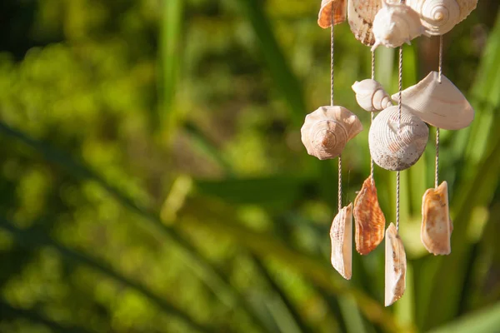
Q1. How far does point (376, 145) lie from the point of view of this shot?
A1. Point (376, 145) sits about 0.539 m away.

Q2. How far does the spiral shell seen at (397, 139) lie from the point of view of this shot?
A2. The spiral shell seen at (397, 139) sits about 0.531 m away.

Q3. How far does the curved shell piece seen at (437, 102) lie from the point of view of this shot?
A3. The curved shell piece seen at (437, 102) sits about 0.546 m away.

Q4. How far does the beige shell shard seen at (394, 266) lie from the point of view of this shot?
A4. The beige shell shard seen at (394, 266) sits about 0.563 m away.

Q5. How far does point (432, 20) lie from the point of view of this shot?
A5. Point (432, 20) sits about 0.530 m away.

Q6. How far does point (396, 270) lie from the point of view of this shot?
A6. Point (396, 270) sits about 0.563 m away.

